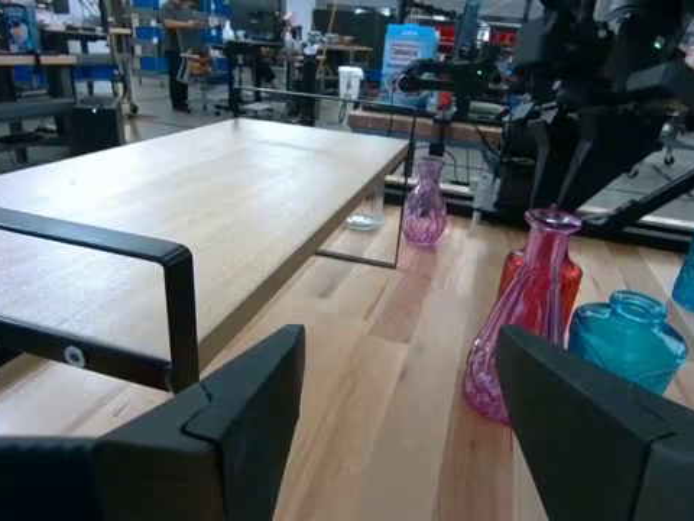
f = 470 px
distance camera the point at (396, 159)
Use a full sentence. The point at (396, 159) appears at a camera distance of 429 millimetres.
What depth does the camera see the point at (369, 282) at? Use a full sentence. Measured from the camera, the point at (369, 282) is 508 millimetres away.
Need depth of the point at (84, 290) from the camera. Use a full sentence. The point at (84, 290) appears at a camera distance of 169 millimetres.
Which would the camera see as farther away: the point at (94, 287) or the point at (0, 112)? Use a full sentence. Between the point at (94, 287) and the point at (0, 112), the one lying at greater depth is the point at (0, 112).
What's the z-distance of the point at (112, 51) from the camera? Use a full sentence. From the lens, the point at (112, 51) is about 4188 millimetres away.
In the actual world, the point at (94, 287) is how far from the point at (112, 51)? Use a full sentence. Going straight from the point at (94, 287) to the point at (112, 51) covers 4844 millimetres.
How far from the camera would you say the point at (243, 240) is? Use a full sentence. From where the picture was taken, the point at (243, 240) is about 221 millimetres away.
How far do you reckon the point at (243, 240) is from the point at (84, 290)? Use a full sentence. A straight line from the point at (243, 240) to the point at (84, 290) would be 72 millimetres long.
